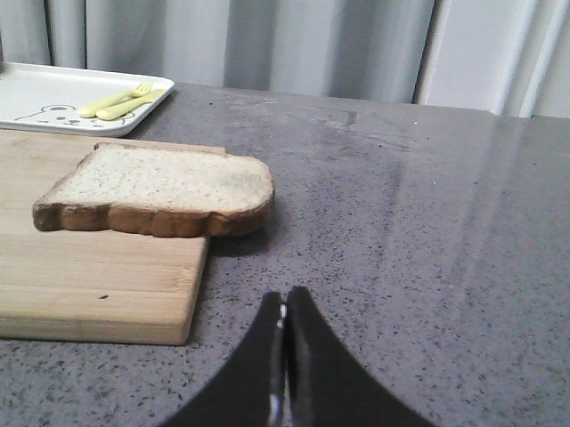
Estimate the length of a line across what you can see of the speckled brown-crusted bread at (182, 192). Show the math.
Real span ~ 13.8 cm
Endpoints: (55, 185), (273, 197)
Apparent span = sqrt((273 - 55)**2 + (197 - 185)**2) = 218 px
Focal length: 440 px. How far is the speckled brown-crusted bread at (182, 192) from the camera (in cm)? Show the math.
Depth = focal length * real span / apparent span = 440 * 13.8 / 218 = 27.9 cm
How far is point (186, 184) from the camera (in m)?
0.30
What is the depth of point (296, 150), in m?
0.48
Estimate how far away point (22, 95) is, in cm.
55.0
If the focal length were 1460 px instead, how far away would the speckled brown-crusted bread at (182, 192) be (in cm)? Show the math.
Depth = focal length * real span / apparent span = 1460 * 13.8 / 218 = 92.4 cm
